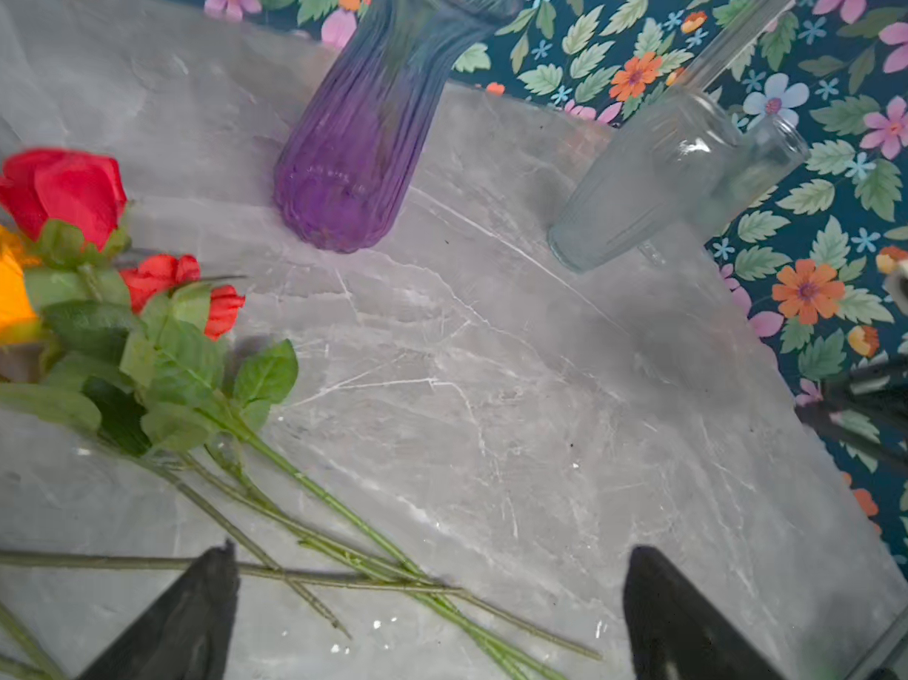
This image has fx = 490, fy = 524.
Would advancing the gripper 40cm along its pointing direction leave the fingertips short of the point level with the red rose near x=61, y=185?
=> No
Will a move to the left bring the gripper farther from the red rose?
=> No
